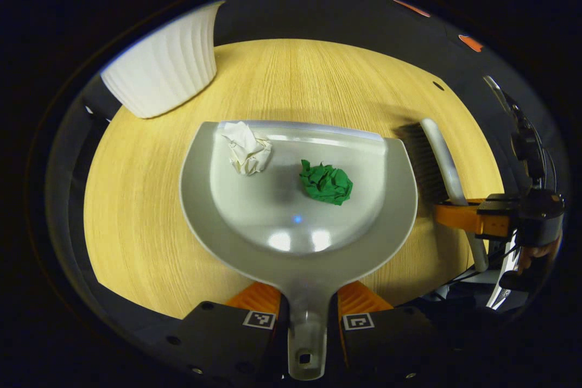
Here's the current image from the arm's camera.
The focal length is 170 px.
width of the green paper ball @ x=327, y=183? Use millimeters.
49 millimeters.
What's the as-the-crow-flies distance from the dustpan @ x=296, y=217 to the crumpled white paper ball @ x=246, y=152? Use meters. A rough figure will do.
0.08 meters.
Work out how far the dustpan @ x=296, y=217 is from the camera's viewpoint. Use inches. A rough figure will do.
6 inches.
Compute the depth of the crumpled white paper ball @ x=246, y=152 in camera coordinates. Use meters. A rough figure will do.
0.14 meters.
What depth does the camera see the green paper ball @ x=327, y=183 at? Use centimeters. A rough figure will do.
15 centimeters.
